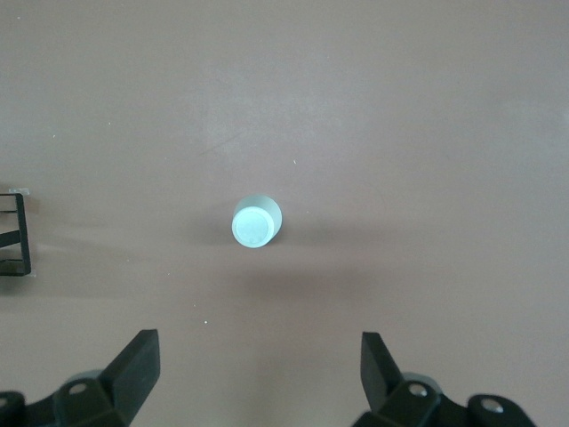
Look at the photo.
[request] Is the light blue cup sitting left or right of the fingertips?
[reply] left
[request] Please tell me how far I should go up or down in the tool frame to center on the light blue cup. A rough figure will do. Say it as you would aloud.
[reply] up by twenty-five millimetres
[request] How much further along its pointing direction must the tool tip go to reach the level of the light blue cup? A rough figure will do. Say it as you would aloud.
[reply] two hundred ninety-four millimetres
